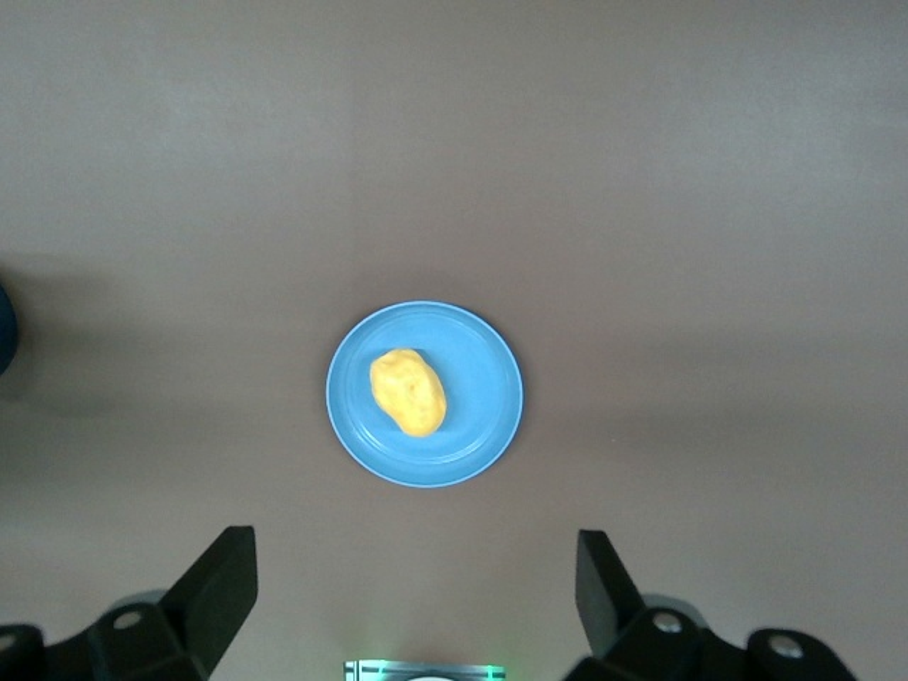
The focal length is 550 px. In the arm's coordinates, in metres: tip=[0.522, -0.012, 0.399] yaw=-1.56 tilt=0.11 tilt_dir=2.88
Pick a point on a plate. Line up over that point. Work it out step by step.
Plate: pixel (471, 358)
Where the gripper would land: (453, 317)
Offset right in the picture ≈ 0.018 m
Offset up in the picture ≈ -0.042 m
Picture right, in the arm's axes = (cos(yaw), sin(yaw)) = (cos(-1.56), sin(-1.56)) = (0.011, -1.000)
Picture up, in the arm's axes = (-sin(yaw), cos(yaw)) = (1.000, 0.011)
Move = offset right × picture right + offset up × picture up = 0.018 × (0.011, -1.000) + (-0.042) × (1.000, 0.011) = (-0.042, -0.018) m
Goal = tip + move = (0.522, -0.012) + (-0.042, -0.018) = (0.480, -0.030) m
Length of the move = √((-0.042)² + (-0.018)²) = 0.046 m
Lined up before moving (within 0.02 m)? 0.046 ≥ 0.02, so no
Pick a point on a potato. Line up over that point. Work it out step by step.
Potato: pixel (407, 390)
Where the gripper would land: (453, 317)
Offset right in the picture ≈ -0.043 m
Offset up in the picture ≈ -0.062 m
Picture right, in the arm's axes = (cos(yaw), sin(yaw)) = (cos(-1.56), sin(-1.56)) = (0.011, -1.000)
Picture up, in the arm's axes = (-sin(yaw), cos(yaw)) = (1.000, 0.011)
Move = offset right × picture right + offset up × picture up = -0.043 × (0.011, -1.000) + (-0.062) × (1.000, 0.011) = (-0.062, 0.042) m
Goal = tip + move = (0.522, -0.012) + (-0.062, 0.042) = (0.460, 0.030) m
Length of the move = √((-0.062)² + 0.042²) = 0.075 m
Lined up before moving (within 0.02 m)? 0.075 ≥ 0.02, so no
